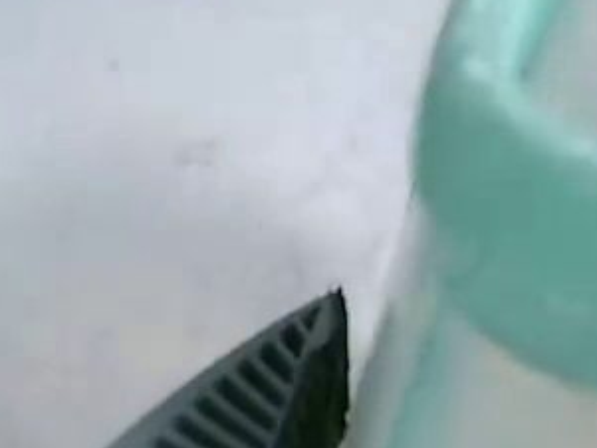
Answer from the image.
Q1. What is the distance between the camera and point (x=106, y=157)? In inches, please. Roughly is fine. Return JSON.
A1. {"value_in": 14}

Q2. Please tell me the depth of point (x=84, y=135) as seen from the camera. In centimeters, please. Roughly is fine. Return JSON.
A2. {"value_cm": 36}

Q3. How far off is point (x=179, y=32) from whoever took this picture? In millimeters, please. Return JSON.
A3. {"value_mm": 401}

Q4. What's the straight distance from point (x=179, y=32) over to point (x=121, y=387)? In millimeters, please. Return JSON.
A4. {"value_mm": 171}

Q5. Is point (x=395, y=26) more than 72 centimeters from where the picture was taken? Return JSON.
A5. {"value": false}

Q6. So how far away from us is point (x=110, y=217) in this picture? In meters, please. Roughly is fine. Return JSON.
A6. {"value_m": 0.34}

